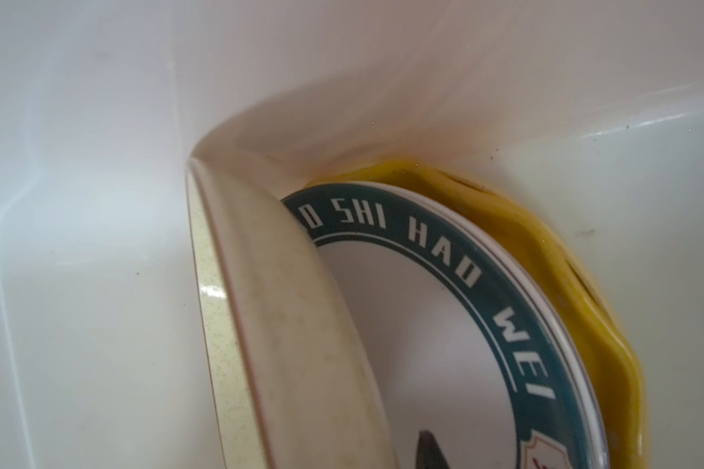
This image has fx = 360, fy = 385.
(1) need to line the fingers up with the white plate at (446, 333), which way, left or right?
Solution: Right
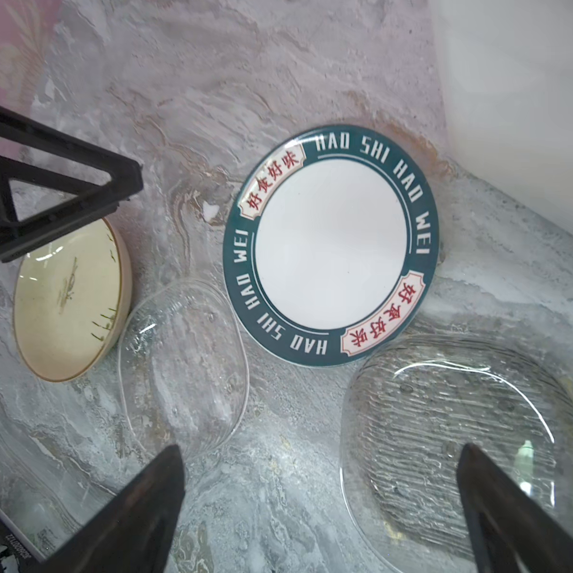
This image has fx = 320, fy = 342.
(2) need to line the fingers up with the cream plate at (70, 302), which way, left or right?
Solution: Left
